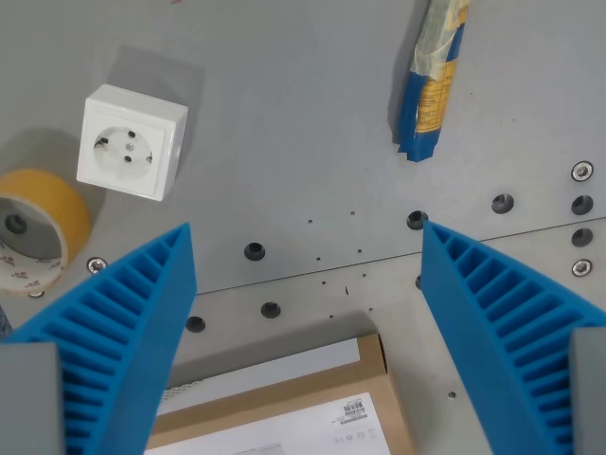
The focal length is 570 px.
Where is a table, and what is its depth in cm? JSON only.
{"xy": [285, 114], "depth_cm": 44.1}
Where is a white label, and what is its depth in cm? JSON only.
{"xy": [317, 429], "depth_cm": 49.9}
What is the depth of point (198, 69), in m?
0.426
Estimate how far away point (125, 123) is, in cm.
39.6
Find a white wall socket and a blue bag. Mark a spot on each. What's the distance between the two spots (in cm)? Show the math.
White wall socket: pixel (131, 139), depth ≈ 41.3 cm
Blue bag: pixel (432, 80), depth ≈ 39.6 cm
Difference across the image ≈ 21.6 cm
Depth difference = 41.3 - 39.6 = 1.7 cm
Distance = sqrt(difference across the image^2 + depth difference^2) = sqrt(21.6^2 + 1.7^2) = 21.7 cm
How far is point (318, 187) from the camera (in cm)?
46.9
